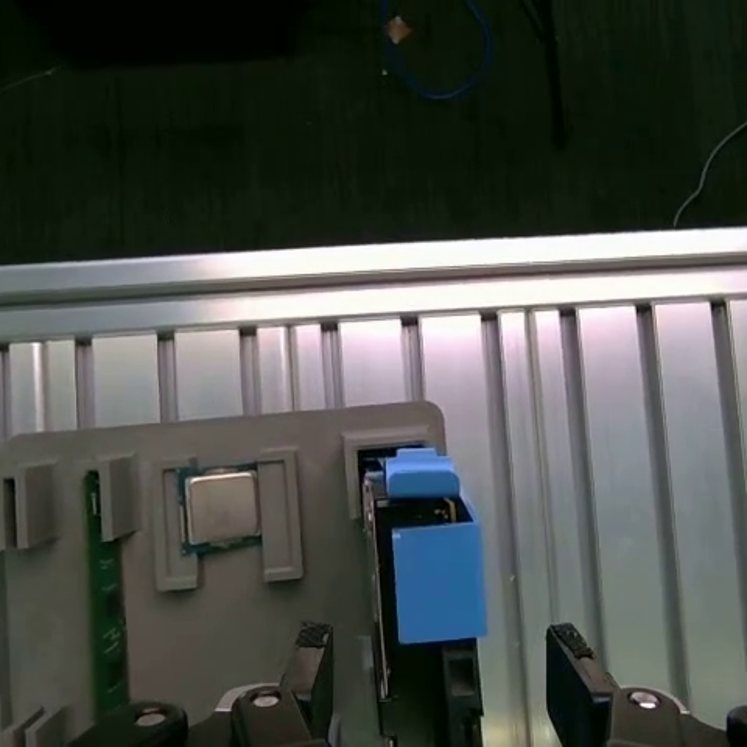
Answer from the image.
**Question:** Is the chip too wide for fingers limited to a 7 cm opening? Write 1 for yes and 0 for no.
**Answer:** 0

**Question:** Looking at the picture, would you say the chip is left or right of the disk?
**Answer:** left

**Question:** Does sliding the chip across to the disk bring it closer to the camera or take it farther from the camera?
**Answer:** closer

